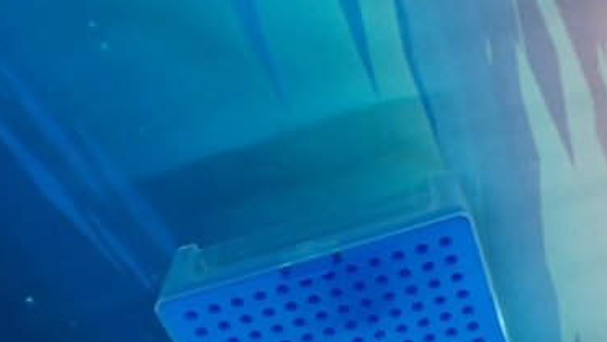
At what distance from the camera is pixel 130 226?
0.30m

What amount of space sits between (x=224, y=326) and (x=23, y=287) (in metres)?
0.09

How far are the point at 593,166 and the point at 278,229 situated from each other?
13.0cm

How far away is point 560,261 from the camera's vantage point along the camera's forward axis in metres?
0.31

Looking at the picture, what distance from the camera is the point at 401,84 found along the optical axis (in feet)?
0.89

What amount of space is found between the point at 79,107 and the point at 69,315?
0.328 feet

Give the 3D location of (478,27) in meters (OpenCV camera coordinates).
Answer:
(0.062, -0.052, 0.260)

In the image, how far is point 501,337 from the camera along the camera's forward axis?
29.2 centimetres

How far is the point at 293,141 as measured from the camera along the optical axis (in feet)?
0.93

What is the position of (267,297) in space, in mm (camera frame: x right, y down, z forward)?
(-13, 48, 281)

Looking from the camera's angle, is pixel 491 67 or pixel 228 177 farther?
pixel 228 177

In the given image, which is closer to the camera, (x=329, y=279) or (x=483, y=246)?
(x=329, y=279)

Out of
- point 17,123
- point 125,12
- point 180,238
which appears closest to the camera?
point 125,12

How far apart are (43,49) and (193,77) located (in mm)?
51

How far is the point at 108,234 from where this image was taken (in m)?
0.31

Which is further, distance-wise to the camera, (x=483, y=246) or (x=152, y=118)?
(x=483, y=246)

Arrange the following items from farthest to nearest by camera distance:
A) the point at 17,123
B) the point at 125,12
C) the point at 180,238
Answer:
the point at 180,238
the point at 17,123
the point at 125,12

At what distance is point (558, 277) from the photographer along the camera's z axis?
314mm

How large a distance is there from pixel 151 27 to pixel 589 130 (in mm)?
167

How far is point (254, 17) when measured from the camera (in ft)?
0.86

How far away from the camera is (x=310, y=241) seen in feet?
1.00

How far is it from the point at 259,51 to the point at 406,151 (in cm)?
6.8

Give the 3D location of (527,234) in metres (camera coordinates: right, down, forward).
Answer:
(0.094, 0.027, 0.304)
